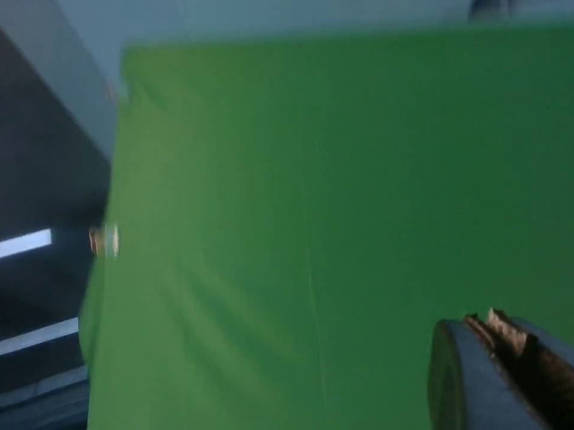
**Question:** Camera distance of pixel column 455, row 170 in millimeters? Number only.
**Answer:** 636

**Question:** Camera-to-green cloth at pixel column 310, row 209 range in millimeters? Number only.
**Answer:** 636

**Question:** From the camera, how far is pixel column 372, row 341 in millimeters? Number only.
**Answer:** 576

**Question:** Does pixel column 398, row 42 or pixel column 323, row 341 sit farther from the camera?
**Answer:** pixel column 398, row 42

